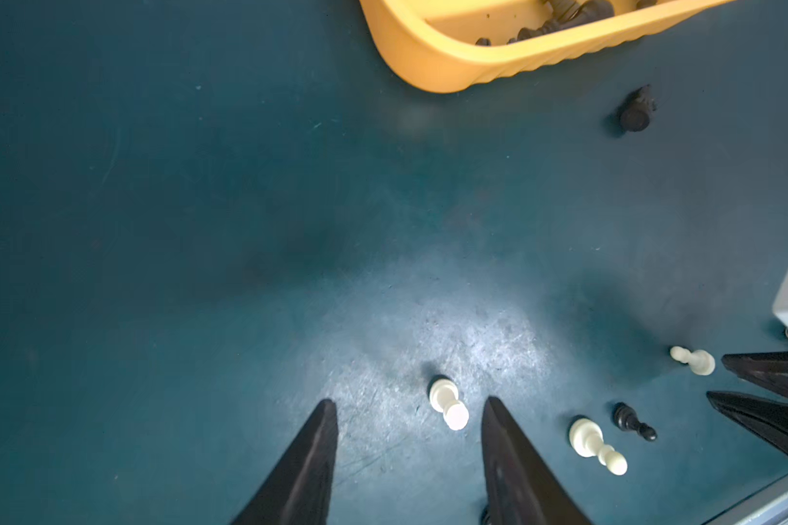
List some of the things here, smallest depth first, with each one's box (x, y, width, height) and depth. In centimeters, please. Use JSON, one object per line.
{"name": "white chess piece", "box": [429, 379, 40, 52], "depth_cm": 18.3}
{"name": "white chess piece", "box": [568, 418, 59, 58], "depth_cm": 20.5}
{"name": "black chess piece", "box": [619, 85, 37, 47], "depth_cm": 20.7}
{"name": "black chess piece", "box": [613, 403, 44, 38], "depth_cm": 21.4}
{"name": "white chess piece", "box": [670, 346, 45, 30], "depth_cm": 22.5}

